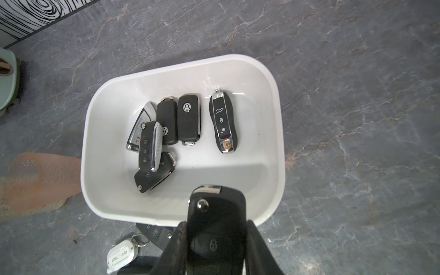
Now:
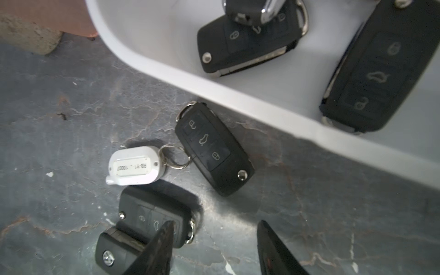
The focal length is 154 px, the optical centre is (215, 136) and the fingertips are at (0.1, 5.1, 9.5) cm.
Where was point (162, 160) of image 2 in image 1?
[135, 244]
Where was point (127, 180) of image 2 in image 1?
[118, 265]
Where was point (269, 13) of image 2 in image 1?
[155, 168]
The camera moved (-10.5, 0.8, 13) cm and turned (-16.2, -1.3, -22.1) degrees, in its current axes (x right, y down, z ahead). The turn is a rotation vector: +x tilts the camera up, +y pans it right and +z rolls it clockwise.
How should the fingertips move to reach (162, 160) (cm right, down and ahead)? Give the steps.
Same point in image 1: (135, 244)
Lens distortion: small
With the camera's turn undone = (135, 244) rotated by (16.2, 1.3, 22.1) degrees = (125, 158)
Disparity in x = 125 - 162 = -37 px
Pixels from centre = 125 - 215 = -90 px
Depth = (focal length · move right - pixels from centre · move ahead) / disparity = (154 · (-10.5) - (-90) · 13) / (-37) = (-1617 - (-1170)) / (-37) = -447 / (-37) = 12.1 cm
Right of the camera = (x - centre x) · depth / focal length = (162 - 215) · 12.1 / 154 = -4.2 cm
Down from the camera = (y - centre y) · depth / focal length = (160 - 136) · 12.1 / 154 = 1.9 cm
Offset = (right, down, depth) - fingertips = (-4.2, 1.9, 12.1) - (0.1, 5.1, 9.5) = (-4.3, -3.2, 2.6) cm
Is that point where the fingertips would close? no
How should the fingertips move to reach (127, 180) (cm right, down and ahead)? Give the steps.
Same point in image 1: (118, 265)
Lens distortion: small, but non-square pixels can throw off triangulation
Estimated depth ≈ 13.3 cm
Right of the camera ≈ -7.6 cm
Down from the camera ≈ 3.5 cm
Offset = (right, down, depth) - fingertips = (-7.6, 3.5, 13.3) - (0.1, 5.1, 9.5) = (-7.7, -1.6, 3.8) cm
Is that point where the fingertips would close? no
